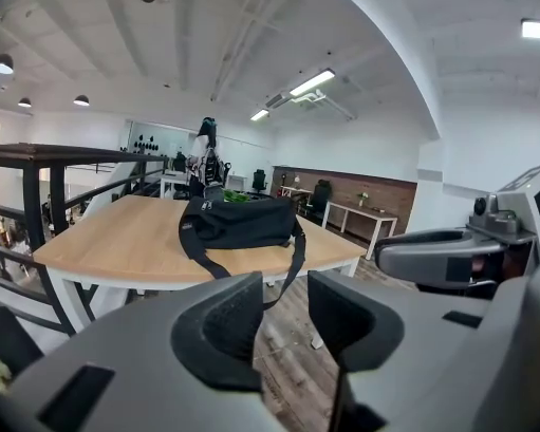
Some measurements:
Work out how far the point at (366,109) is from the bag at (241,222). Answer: Roughly 12.7 feet in a straight line.
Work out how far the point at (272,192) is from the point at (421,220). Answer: Roughly 17.0 feet in a straight line.
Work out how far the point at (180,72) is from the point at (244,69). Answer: Roughly 6.9 feet in a straight line.
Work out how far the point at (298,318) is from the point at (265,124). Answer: Roughly 21.8 feet in a straight line.
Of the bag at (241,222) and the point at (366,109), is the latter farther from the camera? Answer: yes
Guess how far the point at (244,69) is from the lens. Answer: About 9.6 feet.
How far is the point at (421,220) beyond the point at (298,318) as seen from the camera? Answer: Estimated 2.7 feet.
